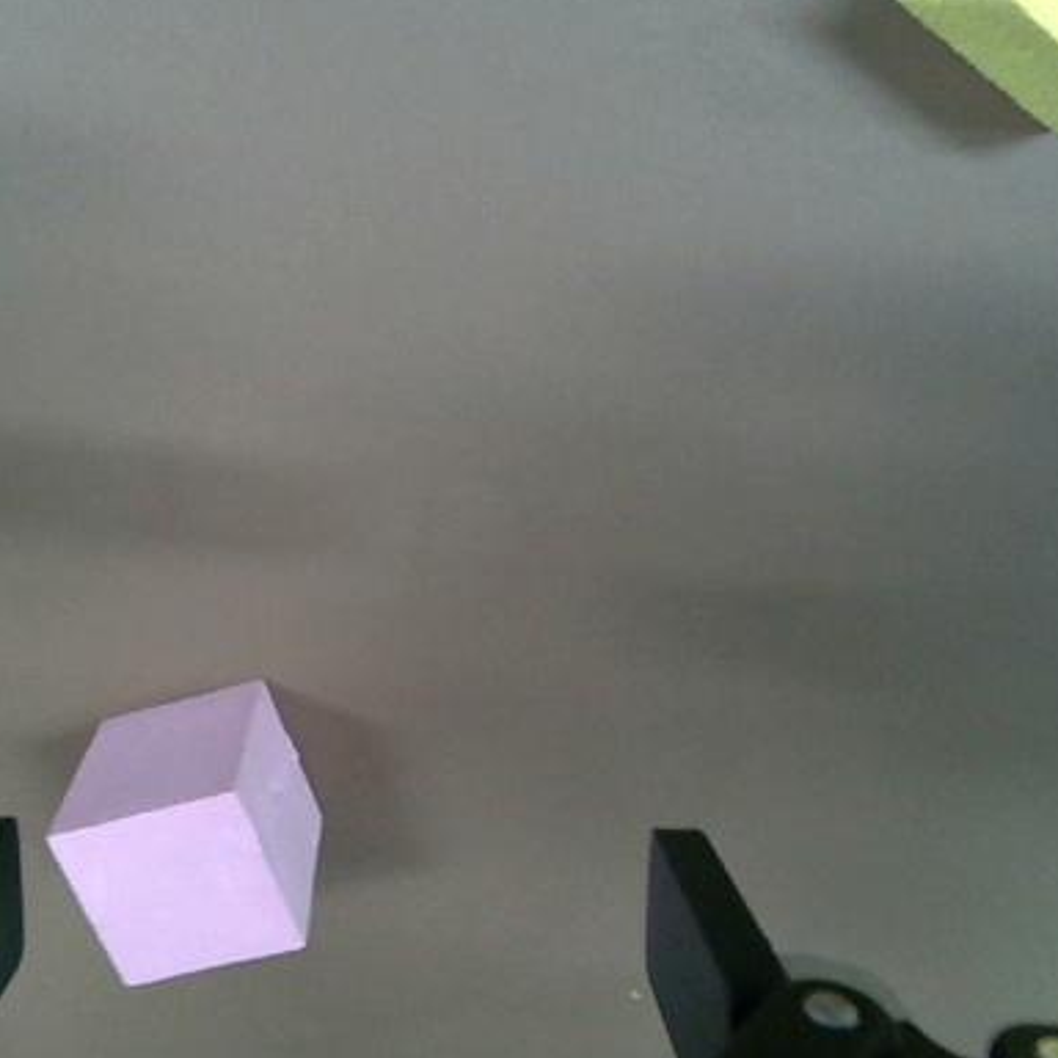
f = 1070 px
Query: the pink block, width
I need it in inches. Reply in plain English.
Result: The pink block measures 3.3 in across.
